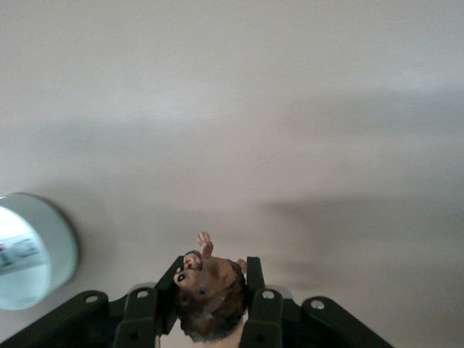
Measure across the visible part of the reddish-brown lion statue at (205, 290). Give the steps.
Real span ≈ 3.2 cm
Edge pixels: (175, 292), (245, 288)
Apparent span = sqrt((245 - 175)^2 + (292 - 288)^2) = 70 px
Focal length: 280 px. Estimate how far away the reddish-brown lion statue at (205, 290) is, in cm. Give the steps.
Distance from the camera = focal length * real span / apparent span = 280 * 3.2 / 70 = 12.8 cm
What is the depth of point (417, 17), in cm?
20.1
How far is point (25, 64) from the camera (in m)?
0.26
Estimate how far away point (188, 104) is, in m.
0.24
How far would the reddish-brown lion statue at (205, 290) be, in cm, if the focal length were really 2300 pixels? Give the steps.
Distance from the camera = focal length * real span / apparent span = 2300 * 3.2 / 70 = 105.1 cm
